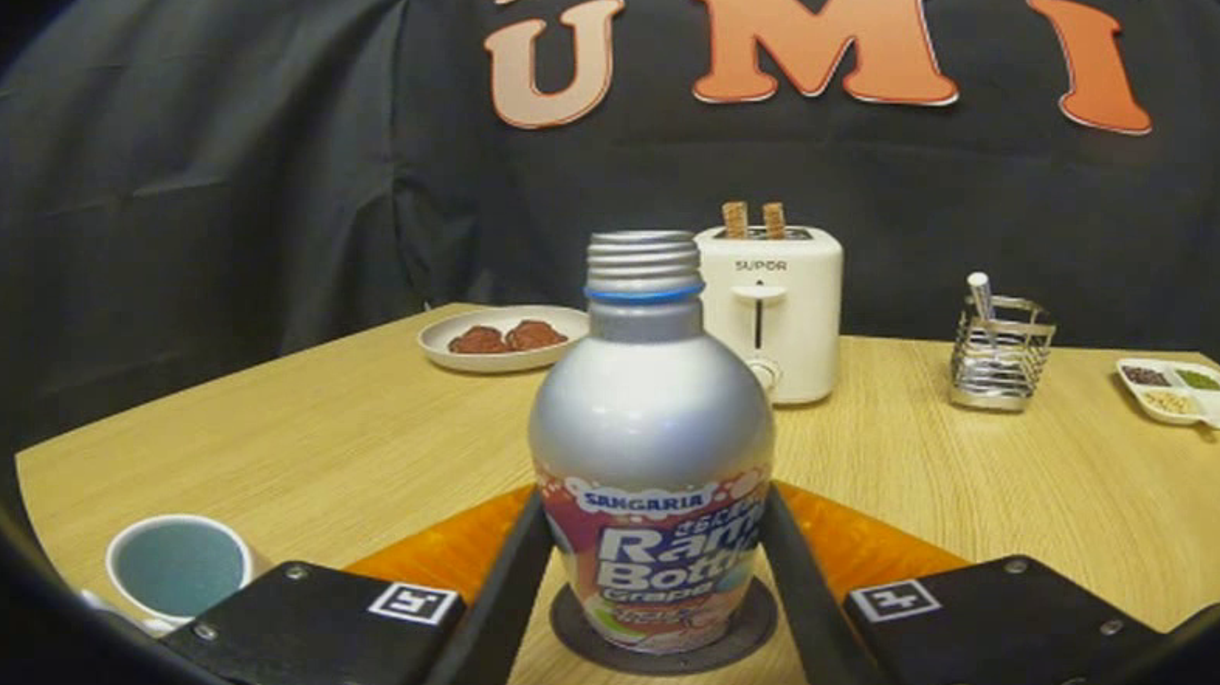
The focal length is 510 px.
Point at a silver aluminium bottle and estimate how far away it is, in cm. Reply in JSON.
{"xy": [653, 417], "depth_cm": 10.6}
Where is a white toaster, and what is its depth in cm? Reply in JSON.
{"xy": [771, 296], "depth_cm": 37.2}
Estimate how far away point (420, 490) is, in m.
0.291
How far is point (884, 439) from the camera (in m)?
0.355
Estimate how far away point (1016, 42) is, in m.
0.458
